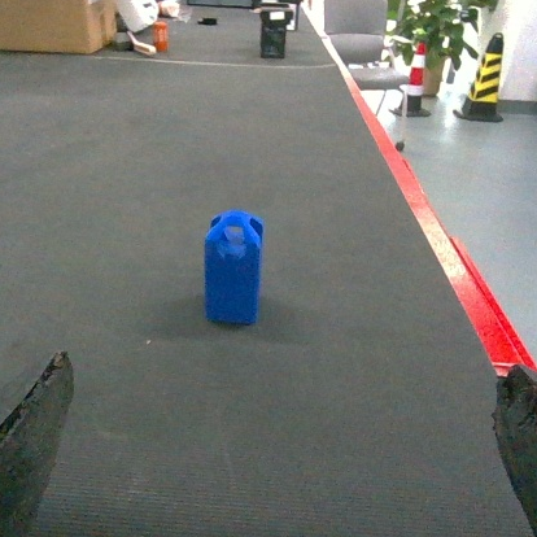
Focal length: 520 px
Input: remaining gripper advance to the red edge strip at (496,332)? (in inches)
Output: 11.3in
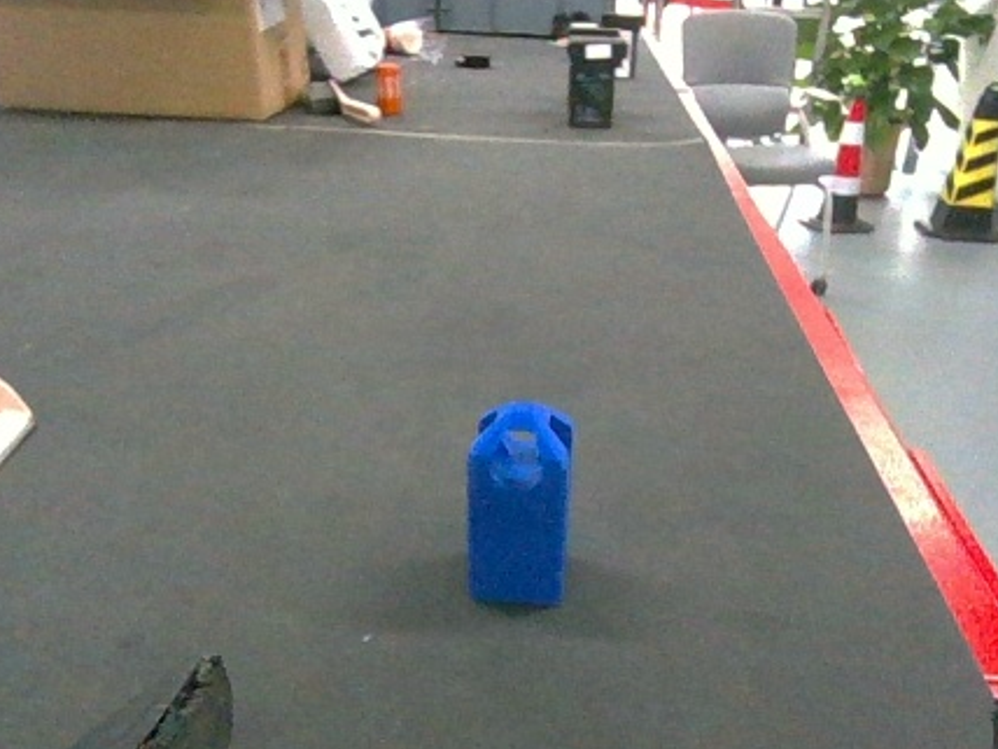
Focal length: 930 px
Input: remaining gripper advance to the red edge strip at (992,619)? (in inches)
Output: 11.4in
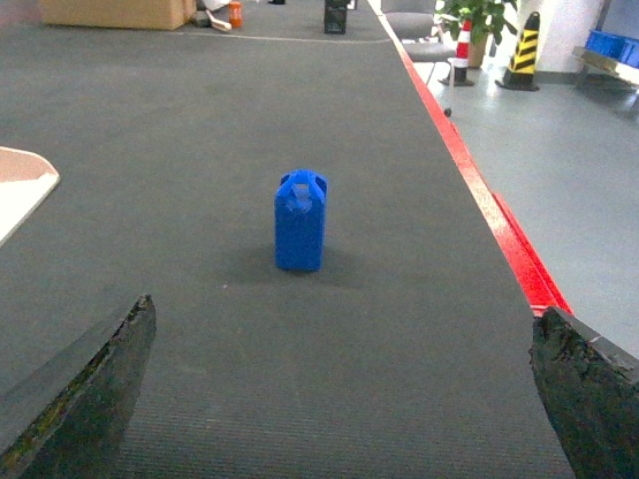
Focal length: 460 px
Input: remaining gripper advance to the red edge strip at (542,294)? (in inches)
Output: 10.5in
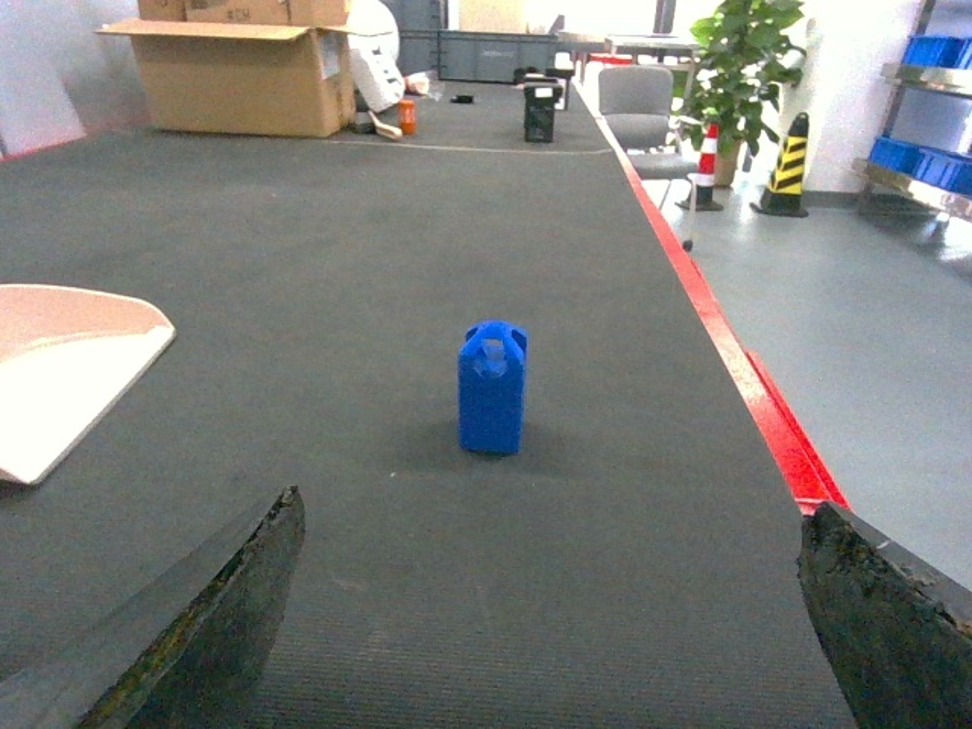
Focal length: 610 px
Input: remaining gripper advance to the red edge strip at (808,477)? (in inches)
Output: 10.7in
